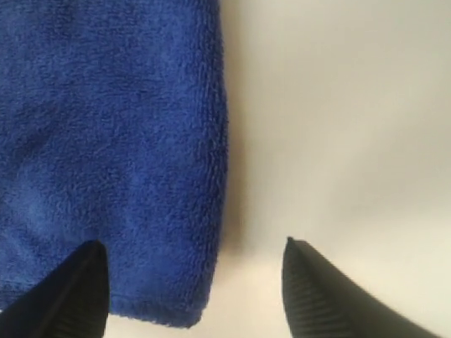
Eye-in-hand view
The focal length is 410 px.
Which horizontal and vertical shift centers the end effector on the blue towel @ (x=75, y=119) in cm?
3.9 left, 3.6 up
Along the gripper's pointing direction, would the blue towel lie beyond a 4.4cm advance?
no
